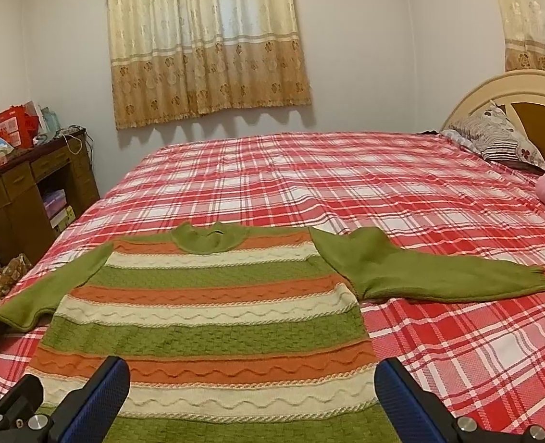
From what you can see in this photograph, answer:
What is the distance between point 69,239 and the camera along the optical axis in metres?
0.576

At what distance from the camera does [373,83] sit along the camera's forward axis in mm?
2201

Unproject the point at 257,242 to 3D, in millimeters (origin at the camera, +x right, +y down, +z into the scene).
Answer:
(-24, 35, 494)

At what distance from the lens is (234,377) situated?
0.257m

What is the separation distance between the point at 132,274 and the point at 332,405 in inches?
13.75

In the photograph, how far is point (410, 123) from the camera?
7.694ft

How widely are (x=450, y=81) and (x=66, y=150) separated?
9.368 ft

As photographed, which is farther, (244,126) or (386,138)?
(244,126)

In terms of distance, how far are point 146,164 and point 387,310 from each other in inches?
45.21

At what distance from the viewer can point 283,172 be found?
0.853m

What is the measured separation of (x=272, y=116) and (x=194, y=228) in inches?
77.01

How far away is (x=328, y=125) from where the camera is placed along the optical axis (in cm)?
234.8

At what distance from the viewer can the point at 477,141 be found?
46.58 inches

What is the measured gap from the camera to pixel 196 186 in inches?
31.58

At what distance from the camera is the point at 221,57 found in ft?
6.500

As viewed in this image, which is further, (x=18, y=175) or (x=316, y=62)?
(x=316, y=62)

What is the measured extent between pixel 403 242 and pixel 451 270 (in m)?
0.107

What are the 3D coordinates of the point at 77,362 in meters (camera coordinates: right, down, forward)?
(-0.230, 0.156, 0.261)

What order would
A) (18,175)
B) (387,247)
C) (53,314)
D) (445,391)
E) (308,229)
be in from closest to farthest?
(445,391), (53,314), (387,247), (308,229), (18,175)

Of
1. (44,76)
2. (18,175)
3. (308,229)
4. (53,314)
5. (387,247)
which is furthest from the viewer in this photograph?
(44,76)

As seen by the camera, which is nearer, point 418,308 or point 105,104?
point 418,308

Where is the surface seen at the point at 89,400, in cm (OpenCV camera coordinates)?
(-6.0, 5.6, 7.0)

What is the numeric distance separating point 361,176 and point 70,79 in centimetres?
250.0
